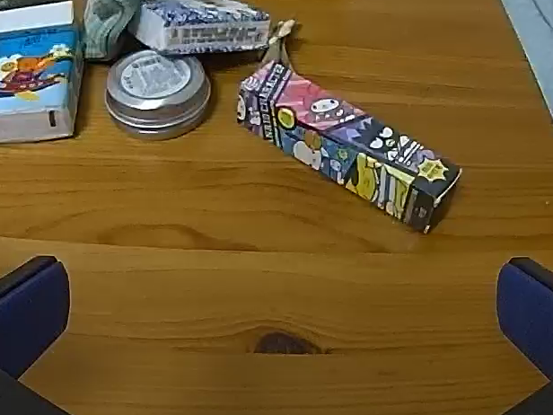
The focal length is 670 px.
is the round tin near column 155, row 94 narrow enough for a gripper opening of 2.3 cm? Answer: no
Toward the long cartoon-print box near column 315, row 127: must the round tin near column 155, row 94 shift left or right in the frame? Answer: right
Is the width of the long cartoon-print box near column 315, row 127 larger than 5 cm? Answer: no
